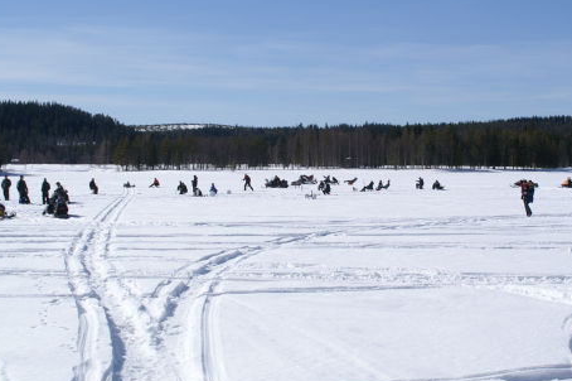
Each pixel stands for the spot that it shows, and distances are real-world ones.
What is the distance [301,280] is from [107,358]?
5.12 metres

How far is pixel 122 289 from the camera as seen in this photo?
10.5 m

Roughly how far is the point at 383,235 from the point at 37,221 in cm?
1212

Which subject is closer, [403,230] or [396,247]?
[396,247]

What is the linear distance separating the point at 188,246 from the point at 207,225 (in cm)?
534

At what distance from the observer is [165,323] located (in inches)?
324

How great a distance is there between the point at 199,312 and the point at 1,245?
30.6ft

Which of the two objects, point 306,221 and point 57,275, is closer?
point 57,275

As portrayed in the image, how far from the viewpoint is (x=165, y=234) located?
18869 millimetres

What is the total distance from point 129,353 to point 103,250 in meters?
8.77

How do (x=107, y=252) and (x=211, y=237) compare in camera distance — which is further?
(x=211, y=237)

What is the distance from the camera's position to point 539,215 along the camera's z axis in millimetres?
24871

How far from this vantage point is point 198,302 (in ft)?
31.2

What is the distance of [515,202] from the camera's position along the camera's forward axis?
3179 cm

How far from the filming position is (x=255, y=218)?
77.2ft

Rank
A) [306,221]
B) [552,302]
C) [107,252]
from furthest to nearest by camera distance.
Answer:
1. [306,221]
2. [107,252]
3. [552,302]

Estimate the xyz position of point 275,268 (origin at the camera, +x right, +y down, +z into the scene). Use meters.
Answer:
(-0.20, 1.52, 12.67)

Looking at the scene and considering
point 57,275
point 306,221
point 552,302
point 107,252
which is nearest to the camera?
point 552,302

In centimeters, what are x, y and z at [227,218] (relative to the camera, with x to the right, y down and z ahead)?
(-211, 103, 2348)

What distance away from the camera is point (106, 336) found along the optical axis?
7602mm

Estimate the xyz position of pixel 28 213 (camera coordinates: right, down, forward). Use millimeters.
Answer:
(-10015, 891, 25649)

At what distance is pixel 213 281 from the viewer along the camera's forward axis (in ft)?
36.8

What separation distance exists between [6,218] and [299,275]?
1549 cm
